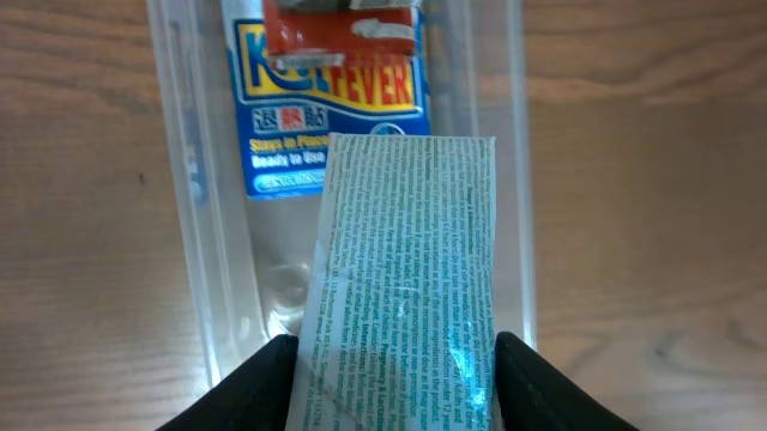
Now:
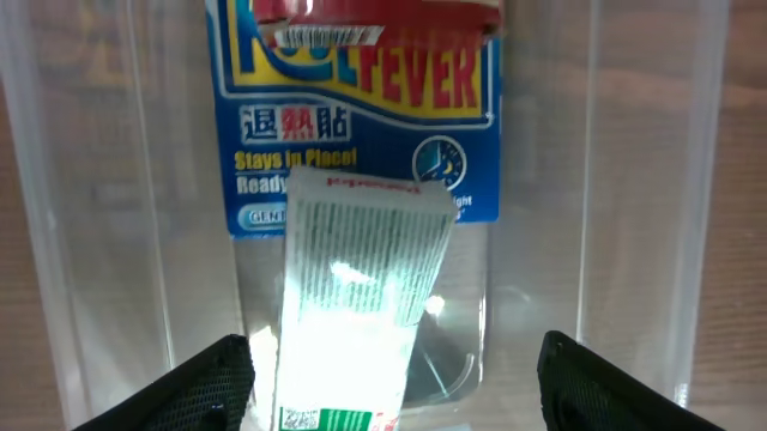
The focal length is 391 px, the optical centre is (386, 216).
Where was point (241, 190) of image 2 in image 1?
[255, 165]
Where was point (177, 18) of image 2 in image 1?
[199, 53]
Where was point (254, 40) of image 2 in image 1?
[259, 64]
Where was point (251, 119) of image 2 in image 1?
[259, 117]
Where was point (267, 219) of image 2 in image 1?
[274, 184]
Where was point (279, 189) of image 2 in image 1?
[280, 163]
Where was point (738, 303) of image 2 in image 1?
[621, 241]
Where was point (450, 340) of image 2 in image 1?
hidden
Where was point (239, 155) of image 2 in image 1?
[252, 141]
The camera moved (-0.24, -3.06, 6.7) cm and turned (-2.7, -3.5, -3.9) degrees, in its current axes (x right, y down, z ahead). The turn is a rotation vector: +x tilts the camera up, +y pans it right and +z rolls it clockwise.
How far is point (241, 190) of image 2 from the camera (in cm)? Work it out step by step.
In image 1: (255, 165)
Lens distortion: small
Corrected for the turn = (255, 165) rotated by (2.7, 3.5, 3.9) degrees = (284, 139)
Disparity in y = 139 - 190 = -51 px
Pixels from centre = 139 - 216 = -77 px
Depth = (focal length * move down - pixels from centre * move ahead) / disparity = (391 * (-3.06) - (-77) * 6.7) / (-51) = (-1196.46 - (-515.9)) / (-51) = -680.56 / (-51) = 13.3 cm
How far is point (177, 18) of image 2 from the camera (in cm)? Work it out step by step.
In image 1: (199, 53)
Lens distortion: small
Corrected for the turn = (199, 53) rotated by (2.7, 3.5, 3.9) degrees = (236, 24)
Disparity in x = 236 - 177 = 59 px
Pixels from centre = 236 - 386 = -150 px
Depth = (focal length * move right - pixels from centre * move ahead) / disparity = (391 * (-0.24) - (-150) * 6.7) / 59 = (-93.84 - (-1005)) / 59 = 911.16 / 59 = 15.4 cm
